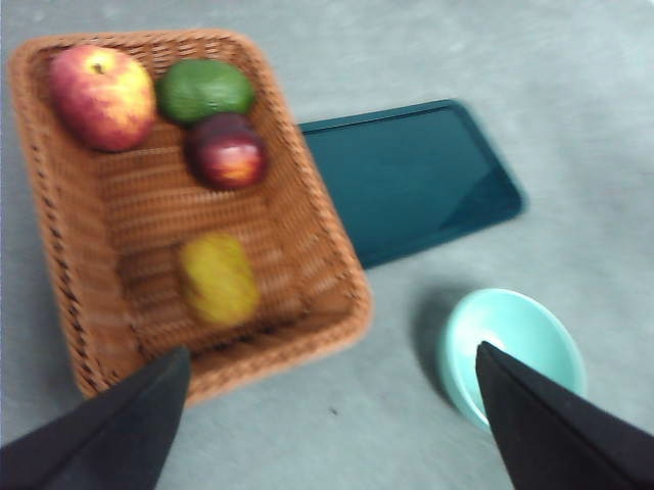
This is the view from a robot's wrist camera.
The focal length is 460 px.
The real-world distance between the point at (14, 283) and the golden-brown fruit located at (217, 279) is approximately 5.8 in.
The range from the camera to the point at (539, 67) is 25.8 in.
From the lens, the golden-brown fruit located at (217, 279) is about 12.6 in away.
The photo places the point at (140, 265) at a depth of 14.0 in.
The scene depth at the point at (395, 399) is 15.1 in.
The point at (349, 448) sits 14.0 in from the camera.
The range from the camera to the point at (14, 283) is 13.1 in.
